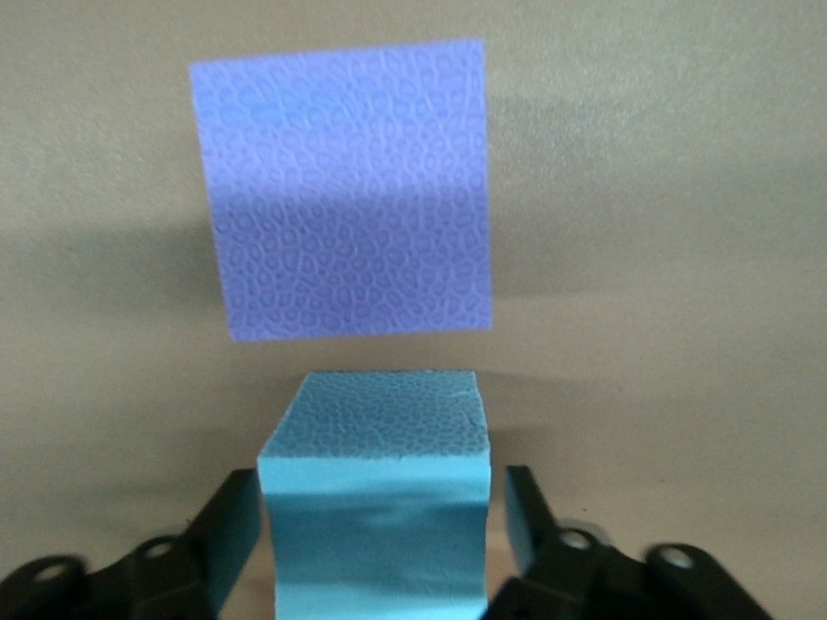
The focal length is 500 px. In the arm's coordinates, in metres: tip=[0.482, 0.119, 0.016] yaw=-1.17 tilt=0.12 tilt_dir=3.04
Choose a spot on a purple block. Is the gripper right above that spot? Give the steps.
Purple block: pixel (345, 162)
Spot straight below the gripper: (383, 493)
Offset right in the picture ≈ -0.010 m
Offset up in the picture ≈ 0.106 m
Picture right, in the arm's axes = (cos(yaw), sin(yaw)) = (cos(-1.17), sin(-1.17)) = (0.390, -0.921)
Picture up, in the arm's axes = (-sin(yaw), cos(yaw)) = (0.921, 0.390)
Move = offset right × picture right + offset up × picture up = -0.010 × (0.390, -0.921) + 0.106 × (0.921, 0.390) = (0.094, 0.051) m
Target = tip + move = (0.482, 0.119) + (0.094, 0.051) = (0.576, 0.170) m
Length of the move = √(0.094² + 0.051²) = 0.107 m
Lined up (within 0.02 m)? 0.107 ≥ 0.02, so no
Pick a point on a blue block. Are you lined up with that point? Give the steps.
Blue block: pixel (375, 465)
Spot straight below the gripper: (383, 493)
Offset right in the picture ≈ 0.003 m
Offset up in the picture ≈ 0.029 m
Picture right, in the arm's axes = (cos(yaw), sin(yaw)) = (cos(-1.17), sin(-1.17)) = (0.390, -0.921)
Picture up, in the arm's axes = (-sin(yaw), cos(yaw)) = (0.921, 0.390)
Move = offset right × picture right + offset up × picture up = 0.003 × (0.390, -0.921) + 0.029 × (0.921, 0.390) = (0.028, 0.009) m
Target = tip + move = (0.482, 0.119) + (0.028, 0.009) = (0.510, 0.128) m
Length of the move = √(0.028² + 0.009²) = 0.029 m
Lined up (within 0.02 m)? 0.029 ≥ 0.02, so no
